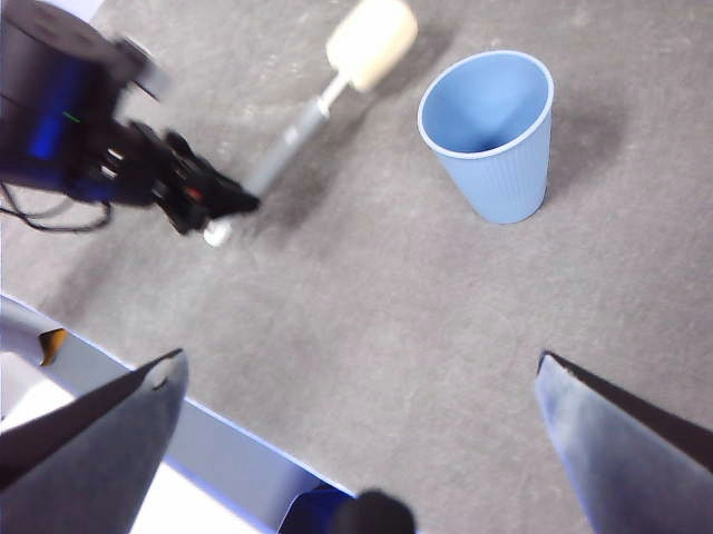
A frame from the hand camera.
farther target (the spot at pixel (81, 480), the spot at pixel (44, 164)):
spot at pixel (44, 164)
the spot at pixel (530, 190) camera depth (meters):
0.34
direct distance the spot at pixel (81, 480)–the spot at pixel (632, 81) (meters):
0.44
